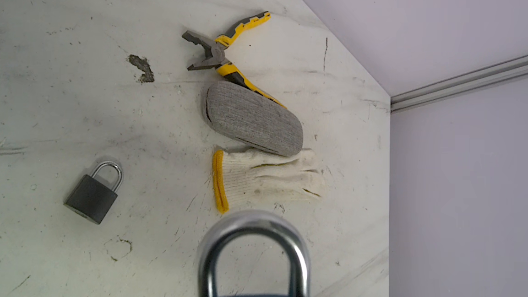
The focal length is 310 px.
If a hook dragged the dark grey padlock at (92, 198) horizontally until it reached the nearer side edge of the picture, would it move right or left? left
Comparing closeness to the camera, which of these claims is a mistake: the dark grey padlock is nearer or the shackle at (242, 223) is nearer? the dark grey padlock is nearer
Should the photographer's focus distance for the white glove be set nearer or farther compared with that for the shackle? farther
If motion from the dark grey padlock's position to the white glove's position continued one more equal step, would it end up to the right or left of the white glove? right
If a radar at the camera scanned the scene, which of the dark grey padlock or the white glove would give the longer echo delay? the white glove
